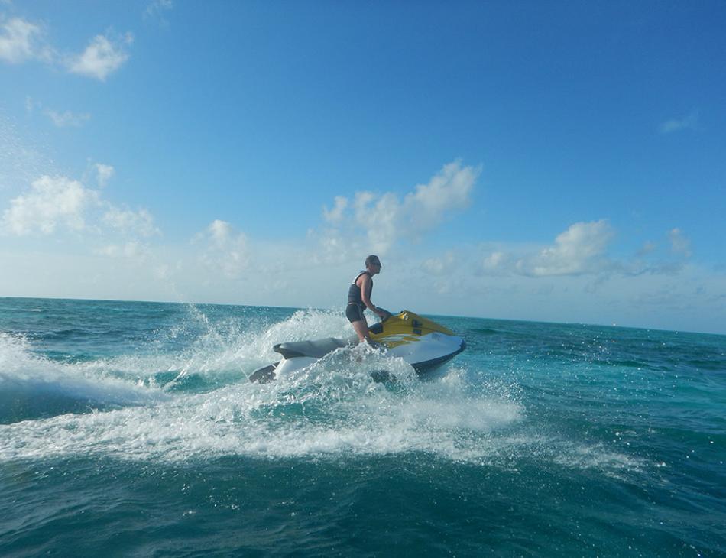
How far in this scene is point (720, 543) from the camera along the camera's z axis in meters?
3.67

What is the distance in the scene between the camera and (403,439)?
5.38 metres

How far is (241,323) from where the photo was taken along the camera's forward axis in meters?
24.0

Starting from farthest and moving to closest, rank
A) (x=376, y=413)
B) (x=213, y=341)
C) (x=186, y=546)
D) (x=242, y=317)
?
(x=242, y=317) > (x=213, y=341) > (x=376, y=413) > (x=186, y=546)

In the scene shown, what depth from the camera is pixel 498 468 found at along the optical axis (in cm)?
469

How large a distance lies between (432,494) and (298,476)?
130 centimetres

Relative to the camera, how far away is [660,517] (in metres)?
4.00

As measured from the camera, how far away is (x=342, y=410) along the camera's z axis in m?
6.70

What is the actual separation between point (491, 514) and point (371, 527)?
108 centimetres

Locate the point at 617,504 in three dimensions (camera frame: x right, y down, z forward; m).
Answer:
(2.45, 2.17, 4.16)

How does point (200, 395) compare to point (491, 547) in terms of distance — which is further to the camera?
point (200, 395)

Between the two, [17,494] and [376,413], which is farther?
[376,413]

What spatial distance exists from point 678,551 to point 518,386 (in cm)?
681

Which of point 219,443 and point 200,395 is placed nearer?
point 219,443

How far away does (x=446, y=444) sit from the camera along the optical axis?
17.4 feet

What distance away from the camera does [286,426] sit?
225 inches

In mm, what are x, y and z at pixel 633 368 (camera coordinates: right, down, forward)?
(9376, 3116, 15016)

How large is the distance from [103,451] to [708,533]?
5844mm

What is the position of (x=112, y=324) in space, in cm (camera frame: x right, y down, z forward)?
(-1336, 243, 2309)

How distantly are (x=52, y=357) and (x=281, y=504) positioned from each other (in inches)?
406

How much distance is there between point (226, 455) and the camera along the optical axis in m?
4.64

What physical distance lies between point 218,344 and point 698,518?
527 inches

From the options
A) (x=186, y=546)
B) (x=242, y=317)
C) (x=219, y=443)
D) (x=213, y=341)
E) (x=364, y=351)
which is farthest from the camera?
(x=242, y=317)
